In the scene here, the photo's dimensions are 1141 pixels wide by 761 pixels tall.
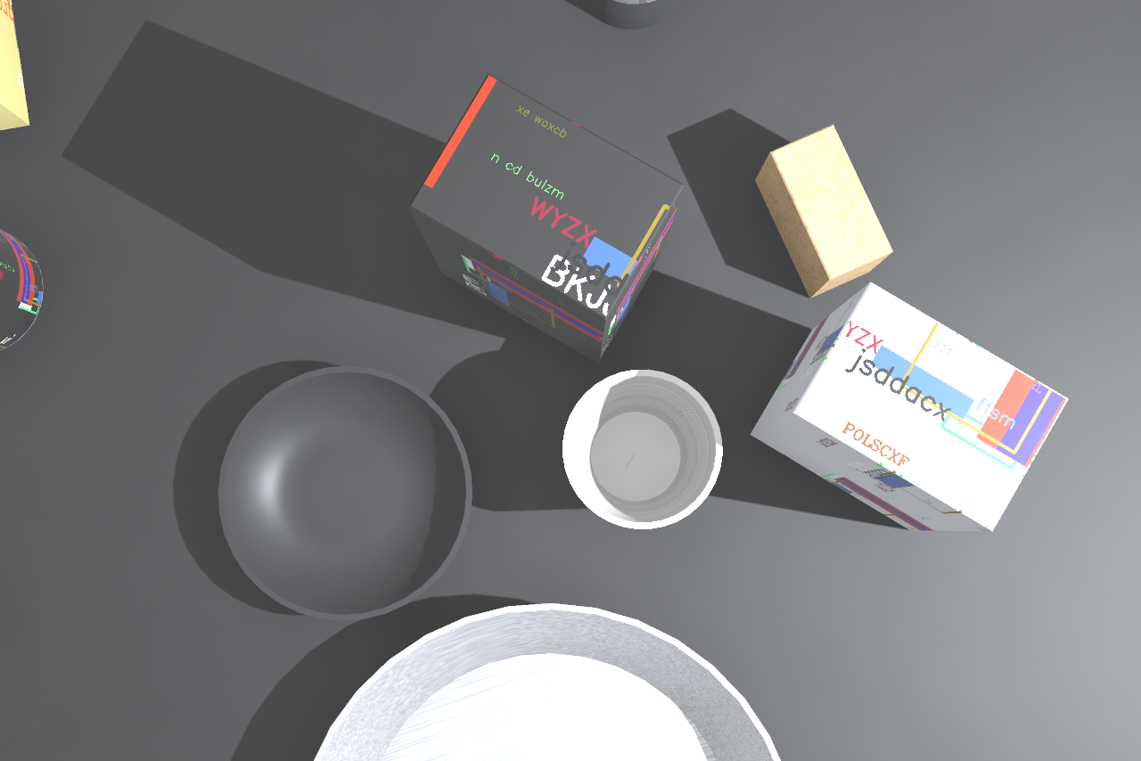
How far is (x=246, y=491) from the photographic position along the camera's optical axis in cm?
77.2

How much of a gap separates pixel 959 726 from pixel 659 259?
281mm

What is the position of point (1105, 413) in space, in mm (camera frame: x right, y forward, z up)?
(274, 791, -17)

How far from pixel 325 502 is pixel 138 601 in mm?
107

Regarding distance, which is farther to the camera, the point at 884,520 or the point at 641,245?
the point at 884,520

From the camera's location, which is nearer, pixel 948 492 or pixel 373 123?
pixel 948 492

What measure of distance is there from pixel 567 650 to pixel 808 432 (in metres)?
0.186

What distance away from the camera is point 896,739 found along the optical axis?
775 millimetres

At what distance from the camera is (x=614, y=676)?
774mm

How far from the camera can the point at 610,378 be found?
713 mm

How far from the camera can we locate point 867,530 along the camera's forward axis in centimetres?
78.5

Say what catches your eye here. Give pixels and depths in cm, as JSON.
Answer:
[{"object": "box", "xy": [909, 415], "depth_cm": 63.5}]

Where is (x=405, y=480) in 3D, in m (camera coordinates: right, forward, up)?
(-0.084, 0.783, -0.051)

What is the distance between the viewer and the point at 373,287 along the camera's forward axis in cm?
79.7

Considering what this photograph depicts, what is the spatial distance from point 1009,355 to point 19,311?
19.70 inches

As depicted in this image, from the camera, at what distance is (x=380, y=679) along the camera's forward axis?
0.735 m

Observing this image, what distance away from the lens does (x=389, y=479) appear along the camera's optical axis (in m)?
0.783

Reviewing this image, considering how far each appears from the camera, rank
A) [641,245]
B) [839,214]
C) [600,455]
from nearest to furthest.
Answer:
[641,245] → [839,214] → [600,455]
